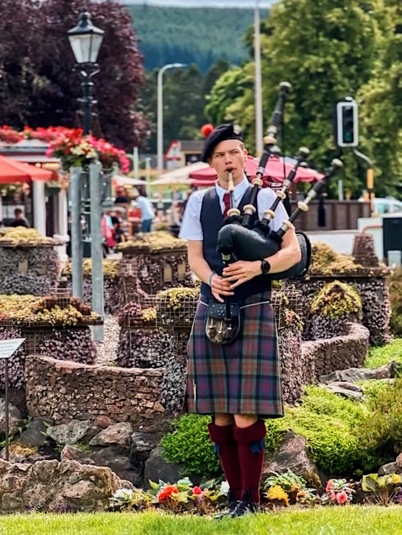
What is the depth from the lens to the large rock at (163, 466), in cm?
907.0
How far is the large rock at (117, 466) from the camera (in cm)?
939.8
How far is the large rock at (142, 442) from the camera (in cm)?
947.7
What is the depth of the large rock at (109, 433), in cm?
969.5
